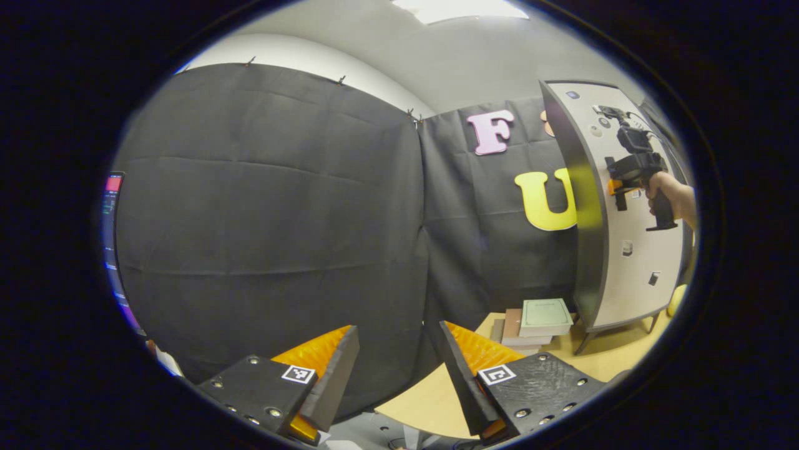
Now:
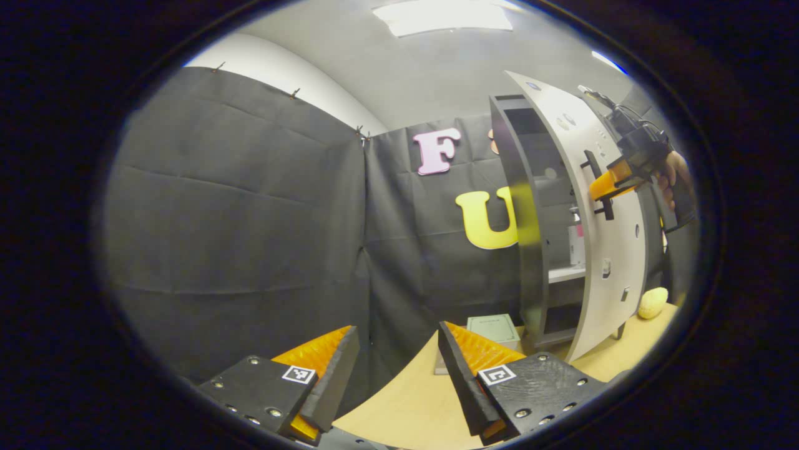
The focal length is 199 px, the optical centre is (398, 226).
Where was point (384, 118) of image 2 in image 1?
[431, 102]
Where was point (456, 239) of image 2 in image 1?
[516, 219]
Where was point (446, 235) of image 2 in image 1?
[506, 215]
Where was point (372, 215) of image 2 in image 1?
[431, 196]
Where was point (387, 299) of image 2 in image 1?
[445, 280]
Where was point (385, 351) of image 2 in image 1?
[436, 333]
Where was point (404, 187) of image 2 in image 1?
[462, 167]
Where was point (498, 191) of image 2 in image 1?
[556, 172]
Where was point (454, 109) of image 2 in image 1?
[504, 91]
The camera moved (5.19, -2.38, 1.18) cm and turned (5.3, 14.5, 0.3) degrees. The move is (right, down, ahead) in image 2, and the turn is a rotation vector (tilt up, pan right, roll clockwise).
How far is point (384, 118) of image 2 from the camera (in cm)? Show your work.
Same point in image 1: (431, 102)
Lens distortion: too large to triangulate
Depth by eye ≈ 272.8 cm
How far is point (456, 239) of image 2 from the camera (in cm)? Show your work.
Same point in image 1: (516, 219)
Lens distortion: too large to triangulate
Depth by eye ≈ 94.0 cm
